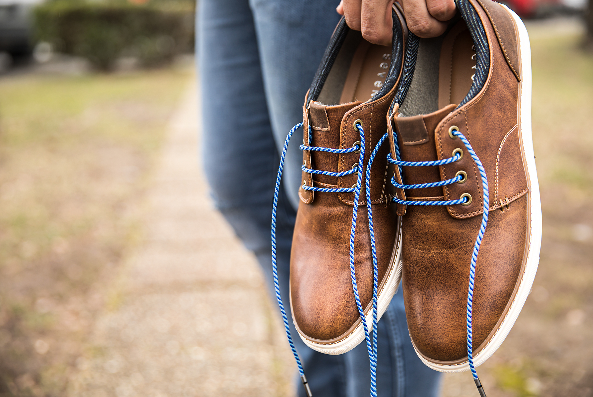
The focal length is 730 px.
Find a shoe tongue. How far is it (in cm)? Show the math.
Location: (421, 149)
Edge pixels: (420, 197), (421, 115)
Span in pixels = sqrt((421 - 420)^2 + (197 - 115)^2) = 82 px
Actual span: about 6.0 cm
Depth = focal length * actual span / span in pixels = 730 * 6.0 / 82 = 53.4 cm
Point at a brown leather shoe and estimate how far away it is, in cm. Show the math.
Location: (335, 188)
Edge pixels: (330, 354), (359, 31)
Span in pixels = sqrt((359 - 330)^2 + (354 - 31)^2) = 324 px
Actual span: about 25.3 cm
Depth = focal length * actual span / span in pixels = 730 * 25.3 / 324 = 57.0 cm
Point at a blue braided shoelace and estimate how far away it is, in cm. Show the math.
Location: (449, 204)
Edge pixels: (451, 131), (481, 392)
Span in pixels = sqrt((481 - 451)^2 + (392 - 131)^2) = 263 px
Actual span: about 19.3 cm
Depth = focal length * actual span / span in pixels = 730 * 19.3 / 263 = 53.6 cm
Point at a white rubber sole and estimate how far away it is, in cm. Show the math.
Location: (533, 212)
Edge pixels: (483, 363), (518, 16)
Span in pixels = sqrt((518 - 483)^2 + (363 - 16)^2) = 349 px
Actual span: about 27.1 cm
Depth = focal length * actual span / span in pixels = 730 * 27.1 / 349 = 56.7 cm
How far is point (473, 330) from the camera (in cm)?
53.4
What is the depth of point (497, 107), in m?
0.551
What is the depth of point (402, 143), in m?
0.537
